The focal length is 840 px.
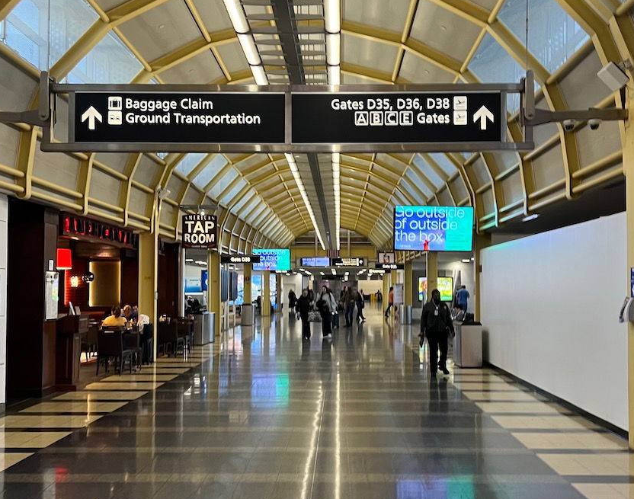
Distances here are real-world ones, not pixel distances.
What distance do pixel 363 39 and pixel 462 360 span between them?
23.4 feet

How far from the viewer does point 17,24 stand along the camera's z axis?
1009 cm

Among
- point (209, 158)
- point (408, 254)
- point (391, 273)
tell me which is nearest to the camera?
point (209, 158)

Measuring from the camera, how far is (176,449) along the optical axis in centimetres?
882

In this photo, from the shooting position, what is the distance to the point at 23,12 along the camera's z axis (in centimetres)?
1009

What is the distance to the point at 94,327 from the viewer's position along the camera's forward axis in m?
18.4

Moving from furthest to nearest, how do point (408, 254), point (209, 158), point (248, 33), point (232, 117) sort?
1. point (408, 254)
2. point (209, 158)
3. point (248, 33)
4. point (232, 117)

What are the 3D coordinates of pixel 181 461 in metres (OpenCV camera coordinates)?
(-1.31, 2.05, 8.21)

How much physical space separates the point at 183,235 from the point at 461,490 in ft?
49.5

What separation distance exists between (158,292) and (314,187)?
5697 millimetres

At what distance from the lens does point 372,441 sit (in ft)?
30.4

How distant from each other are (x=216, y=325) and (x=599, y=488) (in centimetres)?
2145

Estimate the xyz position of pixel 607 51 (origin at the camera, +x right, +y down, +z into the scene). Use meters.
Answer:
(3.05, -2.08, 8.70)

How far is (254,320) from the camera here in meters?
40.4

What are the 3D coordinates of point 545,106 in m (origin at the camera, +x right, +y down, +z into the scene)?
(3.18, -1.99, 11.56)

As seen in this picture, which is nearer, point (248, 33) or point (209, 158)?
point (248, 33)

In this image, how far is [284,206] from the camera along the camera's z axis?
4010 cm

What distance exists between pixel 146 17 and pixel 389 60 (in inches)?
191

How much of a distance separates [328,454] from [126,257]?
12944 millimetres

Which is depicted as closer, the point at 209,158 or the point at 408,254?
the point at 209,158

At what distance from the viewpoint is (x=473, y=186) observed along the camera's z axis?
18443 mm

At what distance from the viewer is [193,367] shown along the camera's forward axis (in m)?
17.6
